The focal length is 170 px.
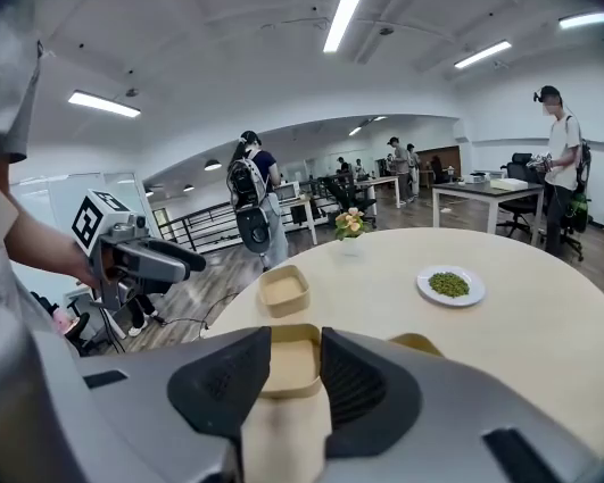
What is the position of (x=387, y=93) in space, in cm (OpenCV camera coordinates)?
(190.1, -328.0, 287.9)

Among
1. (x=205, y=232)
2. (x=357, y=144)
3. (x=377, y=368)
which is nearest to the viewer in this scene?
(x=377, y=368)

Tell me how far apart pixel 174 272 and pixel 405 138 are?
592.0cm

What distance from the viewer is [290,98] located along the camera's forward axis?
2790mm

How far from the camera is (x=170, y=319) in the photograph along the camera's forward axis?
62.34 inches

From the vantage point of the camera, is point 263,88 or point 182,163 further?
point 182,163

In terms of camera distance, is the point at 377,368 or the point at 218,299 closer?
the point at 377,368

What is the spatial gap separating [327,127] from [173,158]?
3775 millimetres

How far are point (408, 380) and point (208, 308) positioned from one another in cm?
209.6

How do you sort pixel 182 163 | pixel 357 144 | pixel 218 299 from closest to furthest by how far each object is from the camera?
pixel 218 299
pixel 182 163
pixel 357 144

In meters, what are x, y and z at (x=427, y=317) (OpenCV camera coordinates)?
(0.235, 0.143, 0.266)

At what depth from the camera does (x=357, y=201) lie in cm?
296.8

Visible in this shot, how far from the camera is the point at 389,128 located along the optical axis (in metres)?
4.06

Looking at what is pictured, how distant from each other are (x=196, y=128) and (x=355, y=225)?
3914 millimetres

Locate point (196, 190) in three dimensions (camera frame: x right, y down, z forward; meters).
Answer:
(-3.166, -1.541, 4.550)

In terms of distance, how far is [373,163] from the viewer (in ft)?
14.56

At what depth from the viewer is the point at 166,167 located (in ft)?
9.76

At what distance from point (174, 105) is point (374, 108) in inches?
166.03

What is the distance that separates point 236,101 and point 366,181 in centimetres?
309.6

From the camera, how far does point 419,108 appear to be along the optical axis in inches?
118.91

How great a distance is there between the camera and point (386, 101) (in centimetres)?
295.6

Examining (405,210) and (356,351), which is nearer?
(356,351)

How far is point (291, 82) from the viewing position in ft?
8.68
